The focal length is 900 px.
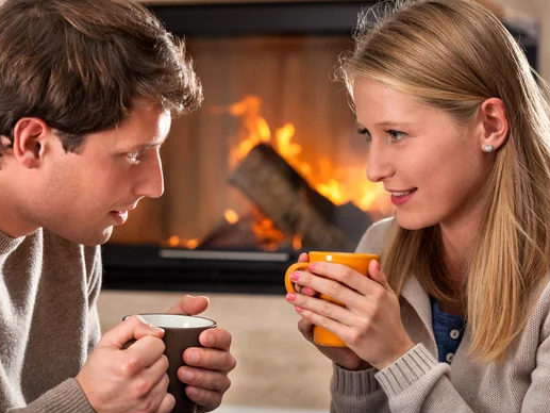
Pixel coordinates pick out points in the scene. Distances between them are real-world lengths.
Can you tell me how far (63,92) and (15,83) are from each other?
0.07 metres

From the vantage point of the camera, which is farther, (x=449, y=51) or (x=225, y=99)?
(x=225, y=99)

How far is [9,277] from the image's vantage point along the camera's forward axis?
1389 mm

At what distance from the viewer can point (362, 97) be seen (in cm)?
142

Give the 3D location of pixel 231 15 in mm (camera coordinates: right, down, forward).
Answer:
(-140, -611, 2860)

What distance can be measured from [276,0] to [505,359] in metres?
1.74

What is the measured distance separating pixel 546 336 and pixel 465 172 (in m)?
0.28

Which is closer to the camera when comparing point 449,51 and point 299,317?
point 449,51

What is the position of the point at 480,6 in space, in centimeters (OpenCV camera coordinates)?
(33, -32, 144)

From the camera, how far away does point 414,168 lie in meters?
1.38

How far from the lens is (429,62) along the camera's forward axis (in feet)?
4.49

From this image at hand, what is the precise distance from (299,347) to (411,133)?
1.56m

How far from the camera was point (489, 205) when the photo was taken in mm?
1435

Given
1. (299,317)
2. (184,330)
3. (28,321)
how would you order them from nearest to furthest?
(184,330)
(28,321)
(299,317)

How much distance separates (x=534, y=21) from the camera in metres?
2.84

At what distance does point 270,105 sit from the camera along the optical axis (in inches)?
117

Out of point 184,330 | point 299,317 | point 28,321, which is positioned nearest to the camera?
point 184,330

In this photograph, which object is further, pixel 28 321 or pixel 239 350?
pixel 239 350

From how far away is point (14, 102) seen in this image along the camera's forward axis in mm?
1237

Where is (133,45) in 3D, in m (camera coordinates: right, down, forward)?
(-0.20, -0.23, 1.27)

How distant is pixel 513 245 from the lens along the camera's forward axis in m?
1.38

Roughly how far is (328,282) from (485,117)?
1.22ft

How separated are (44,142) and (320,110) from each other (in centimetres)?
179
